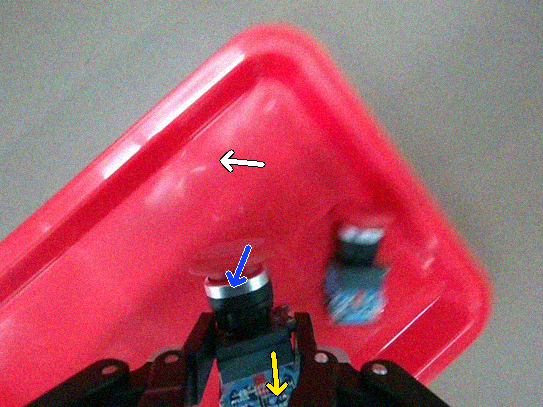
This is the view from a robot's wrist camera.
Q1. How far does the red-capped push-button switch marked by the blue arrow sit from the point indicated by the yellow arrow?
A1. The red-capped push-button switch marked by the blue arrow lies at a distance from the point indicated by the yellow arrow of about 5.0 centimeters.

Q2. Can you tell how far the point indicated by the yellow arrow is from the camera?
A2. By my estimate, the point indicated by the yellow arrow is 14.1 centimeters from the camera.

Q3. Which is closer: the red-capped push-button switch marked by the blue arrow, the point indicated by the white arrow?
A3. Between the point indicated by the white arrow and the red-capped push-button switch marked by the blue arrow, the nearer to the camera turns out to be the red-capped push-button switch marked by the blue arrow.

